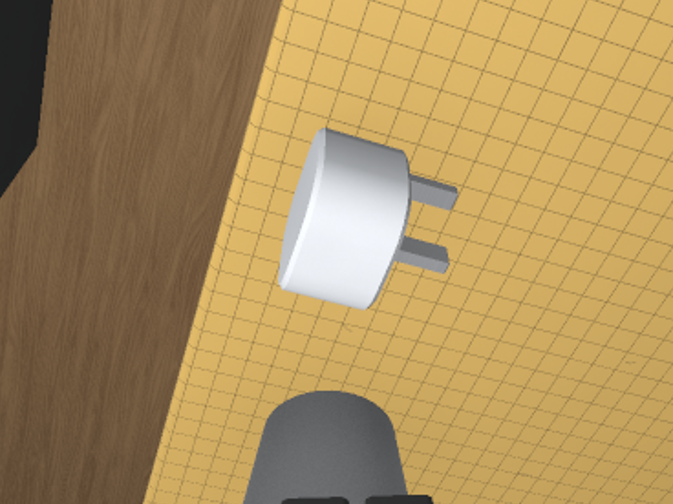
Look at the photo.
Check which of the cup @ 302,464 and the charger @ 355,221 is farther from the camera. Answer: cup
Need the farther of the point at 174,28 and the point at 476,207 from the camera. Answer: point at 174,28
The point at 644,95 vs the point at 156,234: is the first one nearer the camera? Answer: Yep.
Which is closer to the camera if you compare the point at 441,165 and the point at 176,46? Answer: point at 441,165
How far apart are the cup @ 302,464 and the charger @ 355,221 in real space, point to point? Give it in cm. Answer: 10.4
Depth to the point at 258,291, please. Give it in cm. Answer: 27.3
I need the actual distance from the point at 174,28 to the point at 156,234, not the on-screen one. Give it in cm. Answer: 39.0
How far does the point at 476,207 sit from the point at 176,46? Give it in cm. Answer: 104.5
